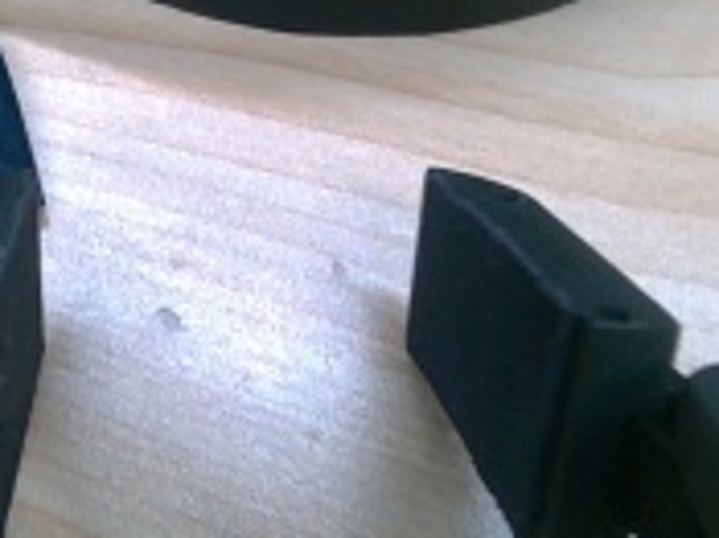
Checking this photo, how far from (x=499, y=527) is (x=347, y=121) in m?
0.057

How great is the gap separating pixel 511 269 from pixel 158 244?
5.2 cm

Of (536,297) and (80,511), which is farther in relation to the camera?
(80,511)

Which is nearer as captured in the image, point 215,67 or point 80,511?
point 80,511

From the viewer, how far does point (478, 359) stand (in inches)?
3.40

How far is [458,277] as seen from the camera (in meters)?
0.089

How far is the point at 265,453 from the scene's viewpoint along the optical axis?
0.106 m

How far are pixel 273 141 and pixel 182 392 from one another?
0.127 ft

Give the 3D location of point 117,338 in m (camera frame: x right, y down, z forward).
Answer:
(-0.030, 0.009, 0.109)

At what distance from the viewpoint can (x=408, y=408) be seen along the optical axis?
11.2 centimetres

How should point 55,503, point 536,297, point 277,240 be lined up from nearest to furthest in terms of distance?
point 536,297 → point 55,503 → point 277,240

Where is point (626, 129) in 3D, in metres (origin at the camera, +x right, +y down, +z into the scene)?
(0.036, -0.020, 0.136)

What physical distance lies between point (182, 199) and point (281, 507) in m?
0.042

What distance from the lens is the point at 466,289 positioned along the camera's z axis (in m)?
0.088

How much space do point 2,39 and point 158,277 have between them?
0.047 metres

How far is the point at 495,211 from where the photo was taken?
0.088 metres

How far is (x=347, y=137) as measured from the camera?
0.419 ft

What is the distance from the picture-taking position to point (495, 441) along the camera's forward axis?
8.3cm

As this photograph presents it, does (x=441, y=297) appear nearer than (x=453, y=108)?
Yes

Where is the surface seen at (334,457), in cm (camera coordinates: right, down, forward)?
(-0.3, 2.2, 10.7)

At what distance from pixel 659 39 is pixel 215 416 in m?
0.089

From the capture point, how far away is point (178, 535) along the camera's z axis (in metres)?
0.100

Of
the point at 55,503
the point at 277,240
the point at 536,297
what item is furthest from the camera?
the point at 277,240
